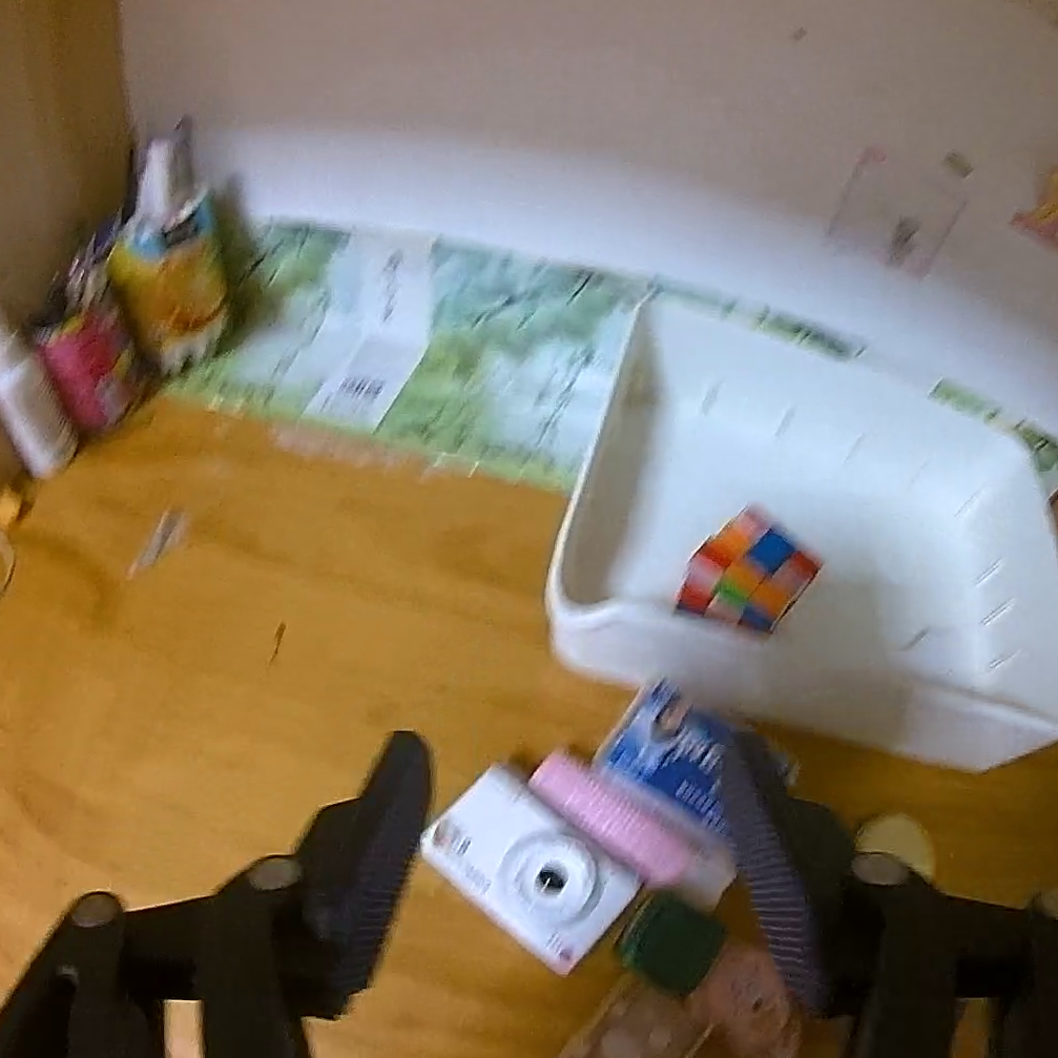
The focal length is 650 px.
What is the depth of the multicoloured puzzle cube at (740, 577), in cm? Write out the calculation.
Physical size ≈ 5.7 cm
Endpoints: (701, 545), (786, 615)
Size in pixels = √((786 - 701)² + (615 - 545)²) = 110 px
Depth = focal length × physical size / size in pixels = 650 × 5.7 / 110 = 33.7 cm
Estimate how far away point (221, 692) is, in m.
0.301
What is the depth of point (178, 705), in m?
0.292
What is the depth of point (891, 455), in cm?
44.1
